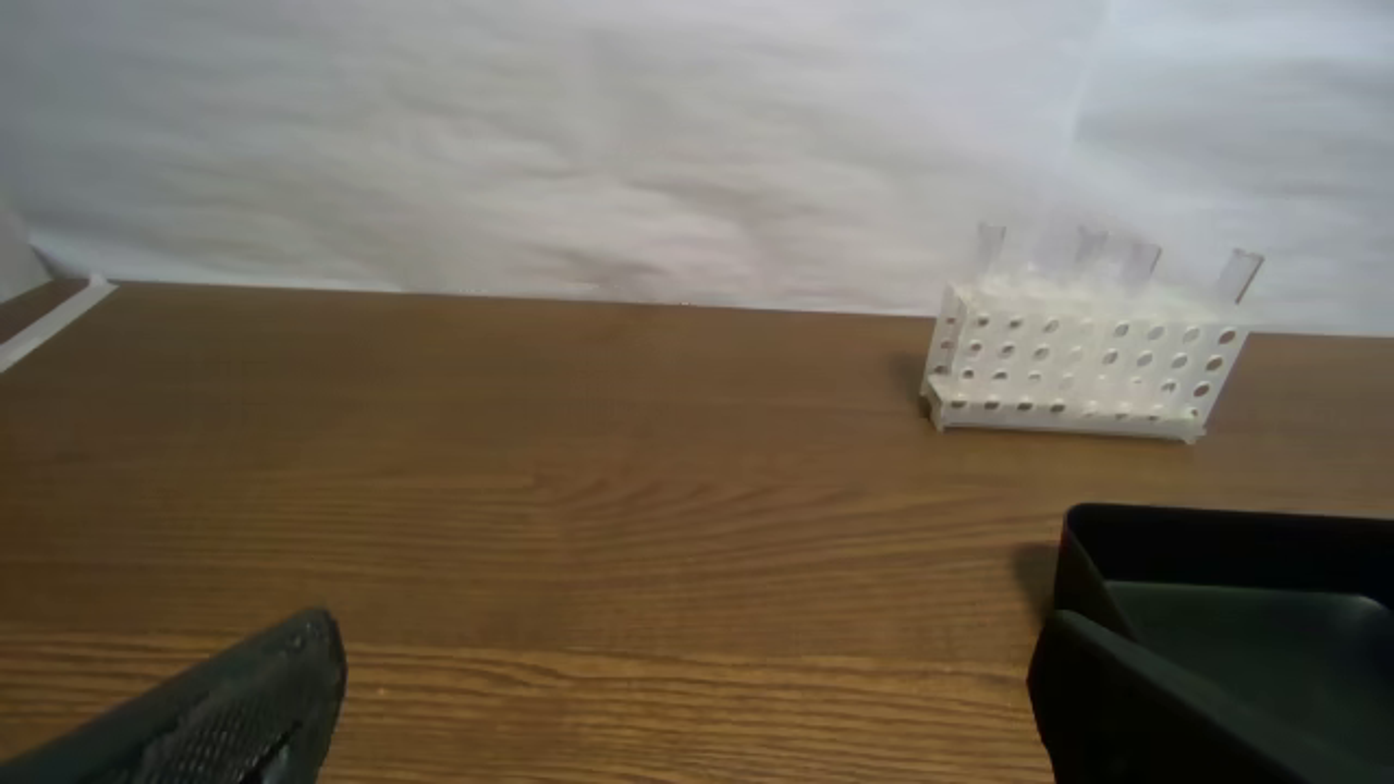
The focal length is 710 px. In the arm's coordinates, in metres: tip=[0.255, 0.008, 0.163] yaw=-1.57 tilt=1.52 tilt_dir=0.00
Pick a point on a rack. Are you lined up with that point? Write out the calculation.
Rack: pixel (1083, 358)
Where the gripper would land, going straight down: below the picture
Gap right in the picture ≈ 0.244 m
Gap up in the picture ≈ 0.336 m
Picture right, in the arm's axes = (cos(yaw), sin(yaw)) = (cos(-1.57), sin(-1.57)) = (0.001, -1.000)
Picture up, in the arm's axes = (-sin(yaw), cos(yaw)) = (1.000, 0.001)
Move = gap right · picture right + gap up · picture up = 0.244 · (0.001, -1.000) + 0.336 · (1.000, 0.001) = (0.336, -0.244) m
Goal = tip + move = (0.255, 0.008) + (0.336, -0.244) = (0.591, -0.236) m
Distance to move = √(0.336² + (-0.244)²) = 0.415 m
Lined up (within 0.02 m)? 0.415 ≥ 0.02, so no
